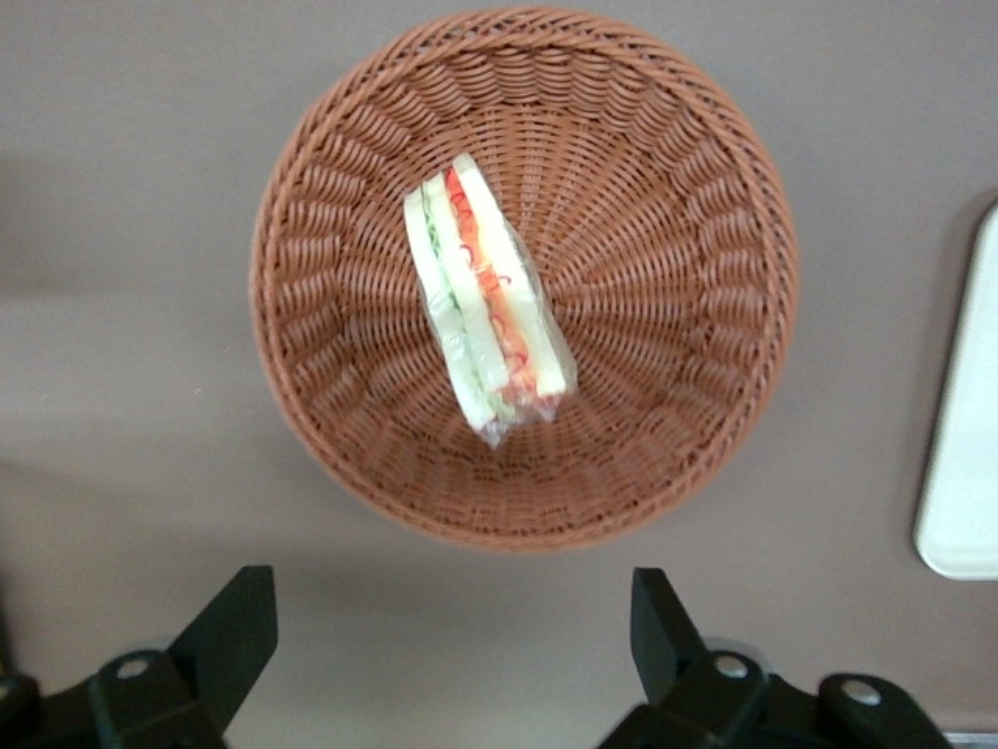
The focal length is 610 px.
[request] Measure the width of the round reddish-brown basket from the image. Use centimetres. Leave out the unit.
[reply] 28.6
